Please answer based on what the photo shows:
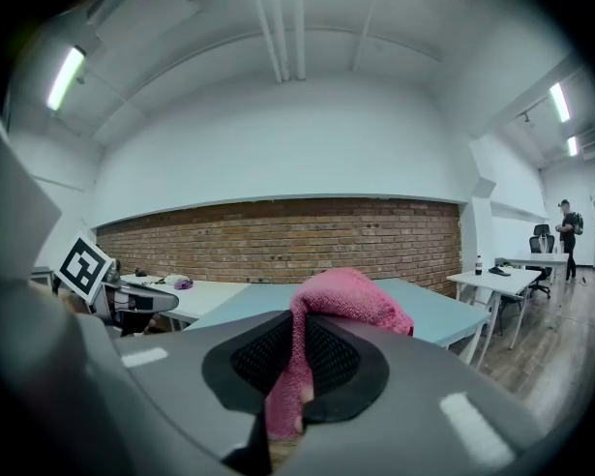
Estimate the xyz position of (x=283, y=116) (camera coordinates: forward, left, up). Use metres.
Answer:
(1.056, 0.121, 1.053)

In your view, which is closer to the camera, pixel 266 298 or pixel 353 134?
pixel 266 298

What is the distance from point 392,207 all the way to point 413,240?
0.342 meters

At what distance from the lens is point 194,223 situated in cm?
119.3

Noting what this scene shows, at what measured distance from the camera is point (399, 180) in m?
0.961

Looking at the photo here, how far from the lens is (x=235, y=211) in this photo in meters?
1.169

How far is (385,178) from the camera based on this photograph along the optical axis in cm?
97.1

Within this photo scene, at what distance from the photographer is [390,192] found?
96.2 centimetres

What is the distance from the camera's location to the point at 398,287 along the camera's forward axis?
791 mm

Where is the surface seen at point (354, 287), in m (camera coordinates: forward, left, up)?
(0.095, -0.040, -0.035)

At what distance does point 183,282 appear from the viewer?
875 mm

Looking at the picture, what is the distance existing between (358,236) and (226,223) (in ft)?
3.555

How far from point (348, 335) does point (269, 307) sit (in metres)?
0.682

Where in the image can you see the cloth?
(342, 296)

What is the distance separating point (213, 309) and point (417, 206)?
165.7 cm

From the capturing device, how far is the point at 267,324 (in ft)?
0.252

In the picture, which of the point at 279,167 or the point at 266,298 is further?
the point at 279,167

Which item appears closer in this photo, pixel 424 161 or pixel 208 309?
pixel 208 309
